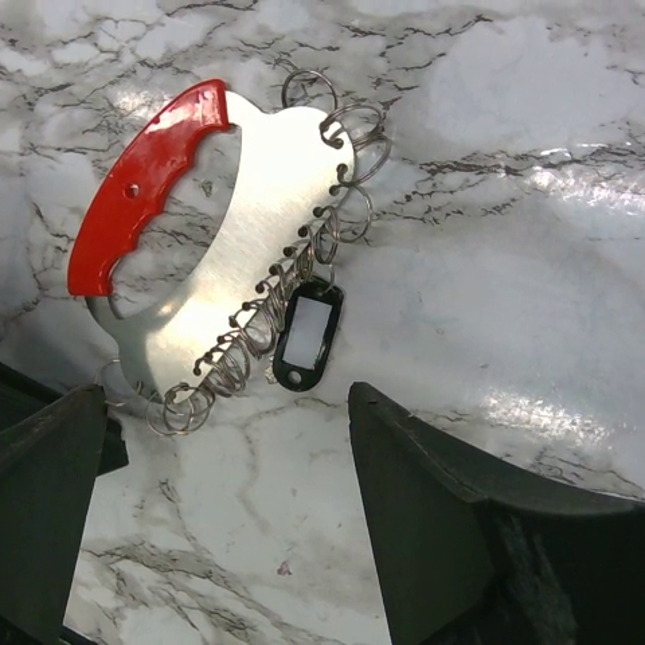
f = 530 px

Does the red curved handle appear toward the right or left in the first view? Left
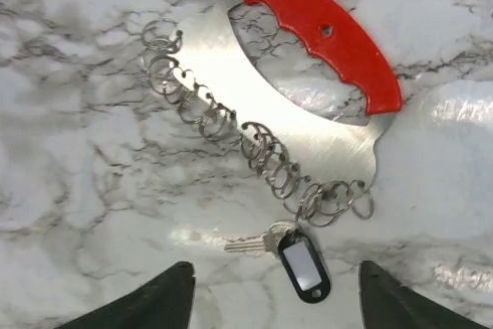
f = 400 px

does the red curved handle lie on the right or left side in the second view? Right
